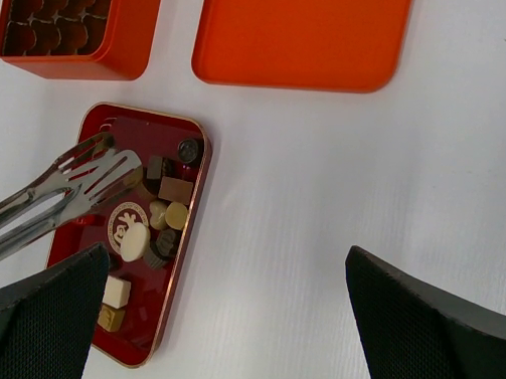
> Sorting detections by x descending, would the chocolate located at (174, 190) come after or before an object sitting exactly at the image centre?
after
> Of the right or left border of the picture, which does the chocolate located at (174, 190) sit nearer to?
left
